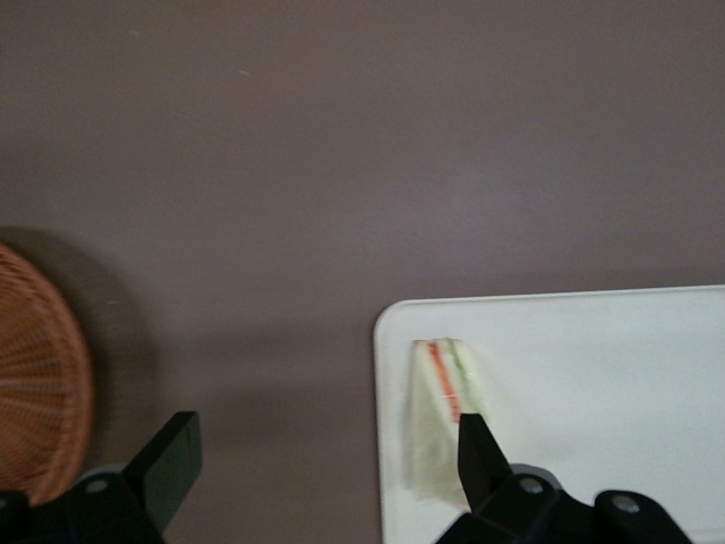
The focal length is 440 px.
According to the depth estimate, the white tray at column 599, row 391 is 428 millimetres from the camera.
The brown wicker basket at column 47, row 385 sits 399 millimetres from the camera.
